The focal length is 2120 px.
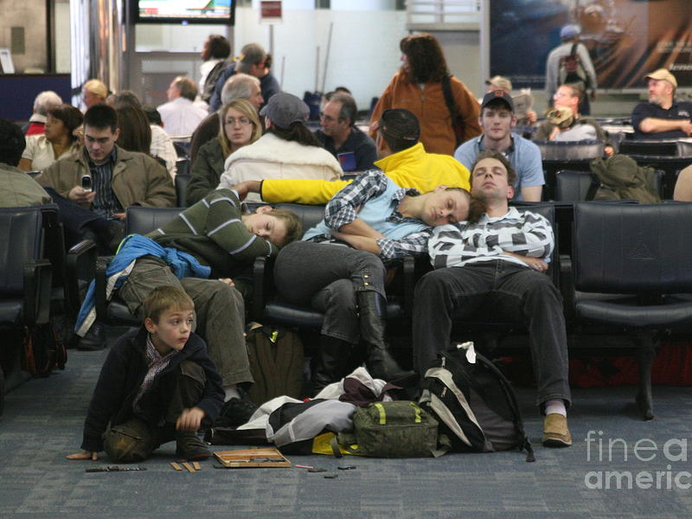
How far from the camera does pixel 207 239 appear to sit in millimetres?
9454

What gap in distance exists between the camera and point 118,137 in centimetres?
1261

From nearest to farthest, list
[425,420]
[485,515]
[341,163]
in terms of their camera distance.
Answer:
[485,515] → [425,420] → [341,163]

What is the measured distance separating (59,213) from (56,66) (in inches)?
576

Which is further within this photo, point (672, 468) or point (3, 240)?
point (3, 240)

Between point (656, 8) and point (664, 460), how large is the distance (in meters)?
19.6

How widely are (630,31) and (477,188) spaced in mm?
17397

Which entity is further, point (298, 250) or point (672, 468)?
point (298, 250)

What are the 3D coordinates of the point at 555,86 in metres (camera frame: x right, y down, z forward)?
(2.25, -1.85, 22.74)

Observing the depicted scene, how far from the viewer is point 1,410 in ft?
28.5

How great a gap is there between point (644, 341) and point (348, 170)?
4.47 metres

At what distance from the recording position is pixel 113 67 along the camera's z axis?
2405 cm

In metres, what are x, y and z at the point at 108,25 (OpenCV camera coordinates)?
(-2.68, -2.64, 23.95)

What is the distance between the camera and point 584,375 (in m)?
9.89

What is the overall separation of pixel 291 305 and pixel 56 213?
1.21 meters

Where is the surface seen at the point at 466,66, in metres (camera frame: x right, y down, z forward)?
(1.71, -2.74, 30.06)

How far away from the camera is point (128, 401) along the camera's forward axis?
7.73 meters

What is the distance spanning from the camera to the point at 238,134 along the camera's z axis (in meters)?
11.6

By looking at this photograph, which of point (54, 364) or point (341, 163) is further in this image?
point (341, 163)

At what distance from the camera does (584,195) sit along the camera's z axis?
12070mm

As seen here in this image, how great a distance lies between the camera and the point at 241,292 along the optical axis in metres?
9.33

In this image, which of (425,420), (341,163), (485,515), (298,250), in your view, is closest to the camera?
(485,515)

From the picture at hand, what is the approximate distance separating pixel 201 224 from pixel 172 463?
2.09 meters
